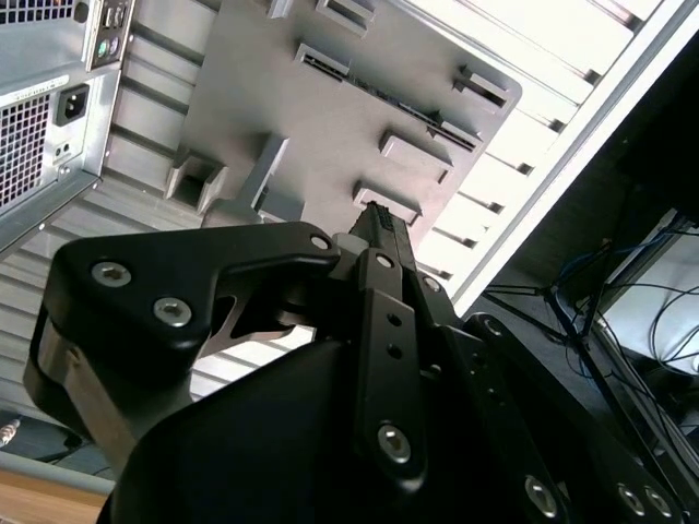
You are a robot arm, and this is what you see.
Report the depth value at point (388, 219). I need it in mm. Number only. 163
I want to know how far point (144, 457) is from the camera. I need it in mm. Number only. 56
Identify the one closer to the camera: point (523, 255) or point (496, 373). point (496, 373)
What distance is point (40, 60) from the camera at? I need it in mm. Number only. 217
